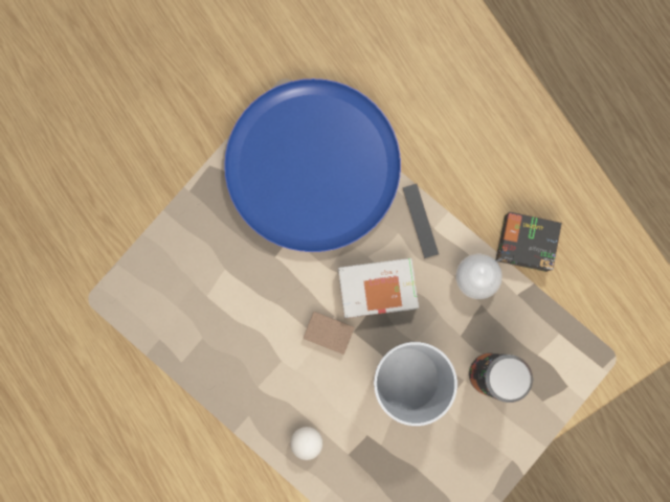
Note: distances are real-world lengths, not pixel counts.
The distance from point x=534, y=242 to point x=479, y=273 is 85mm.
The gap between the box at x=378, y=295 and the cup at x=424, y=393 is 44mm.
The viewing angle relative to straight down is 6 deg.
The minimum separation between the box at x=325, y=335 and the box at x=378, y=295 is 6mm.
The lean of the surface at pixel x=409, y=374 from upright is 90 deg.
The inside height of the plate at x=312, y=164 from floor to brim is 15mm.
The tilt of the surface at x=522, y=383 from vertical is 89 deg.
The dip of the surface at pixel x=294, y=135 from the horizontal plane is 0 deg.
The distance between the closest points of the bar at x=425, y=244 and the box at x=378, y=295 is 19mm.
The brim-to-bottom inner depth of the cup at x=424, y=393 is 115mm.
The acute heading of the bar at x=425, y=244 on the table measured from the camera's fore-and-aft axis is 14 deg.
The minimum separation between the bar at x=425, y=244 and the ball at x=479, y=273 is 32mm.
